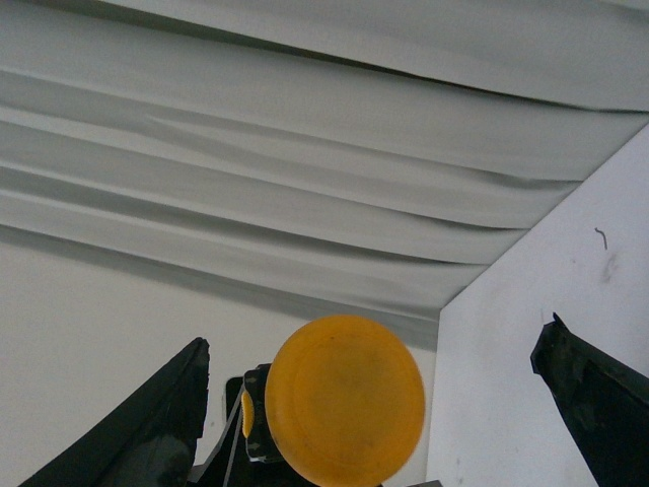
Prompt: What's the depth to pixel (438, 279)? I need it in centimeters. Roughly is fine. Number only.
Response: 71

Prompt: If I'm looking through this camera, how far away is pixel (76, 59)? I need it in centimeters. Roughly is fine. Number only.
Response: 39

Prompt: What's the 3D distance pixel (359, 90) to pixel (438, 279)? I need it in centimeters. Roughly is fine. Number only.
Response: 43

Prompt: For this photo, is pixel (359, 90) or pixel (501, 244) closer to the camera?
Response: pixel (359, 90)

